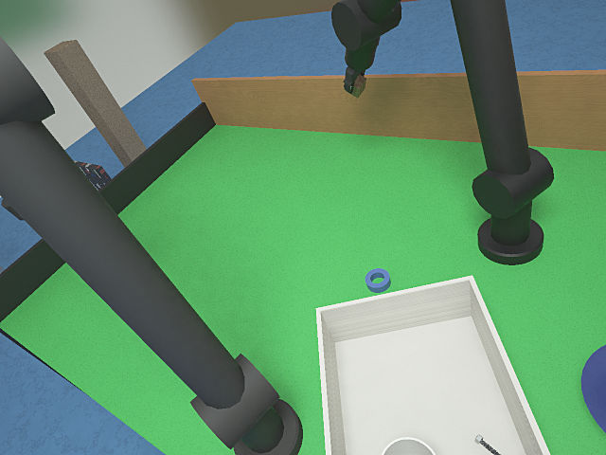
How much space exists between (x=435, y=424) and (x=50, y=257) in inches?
49.69

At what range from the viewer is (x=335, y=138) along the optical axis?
1482 millimetres

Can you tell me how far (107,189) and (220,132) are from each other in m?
0.520

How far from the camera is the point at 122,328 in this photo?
1.123 metres

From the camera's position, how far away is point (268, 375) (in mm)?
894

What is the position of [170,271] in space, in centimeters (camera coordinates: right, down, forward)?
(-38.4, 12.8, 123.2)

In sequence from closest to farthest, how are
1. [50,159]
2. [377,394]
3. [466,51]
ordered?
[50,159] → [466,51] → [377,394]

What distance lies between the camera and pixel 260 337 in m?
0.969

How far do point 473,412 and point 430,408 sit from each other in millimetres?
72

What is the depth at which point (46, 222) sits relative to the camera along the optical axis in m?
0.427

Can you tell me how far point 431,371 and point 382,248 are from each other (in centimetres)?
34.0

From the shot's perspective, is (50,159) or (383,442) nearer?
(50,159)

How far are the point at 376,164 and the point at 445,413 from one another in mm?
771

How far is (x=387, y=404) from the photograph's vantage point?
2.546 ft

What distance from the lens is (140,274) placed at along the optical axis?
49.7 centimetres

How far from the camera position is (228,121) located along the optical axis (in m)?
1.789

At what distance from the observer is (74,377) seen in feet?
3.445

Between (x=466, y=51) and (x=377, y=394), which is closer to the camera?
(x=466, y=51)

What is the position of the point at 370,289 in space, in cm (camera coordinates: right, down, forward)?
(15.4, 14.2, 96.6)

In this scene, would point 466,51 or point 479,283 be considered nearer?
point 466,51

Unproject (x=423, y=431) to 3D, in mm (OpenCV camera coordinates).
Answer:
(207, 349, 725)

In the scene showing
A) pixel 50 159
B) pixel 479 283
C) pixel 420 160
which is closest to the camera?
pixel 50 159

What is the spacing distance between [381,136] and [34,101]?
3.783 ft
